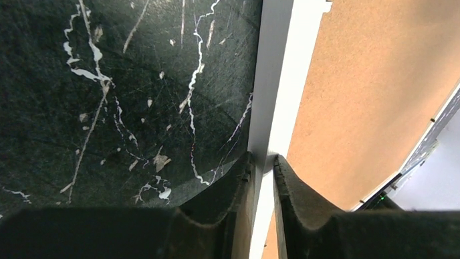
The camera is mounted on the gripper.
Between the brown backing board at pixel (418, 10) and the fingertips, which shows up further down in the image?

The fingertips

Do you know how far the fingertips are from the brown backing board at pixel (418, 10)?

Roughly 12.8 cm

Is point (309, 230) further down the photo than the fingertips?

Yes

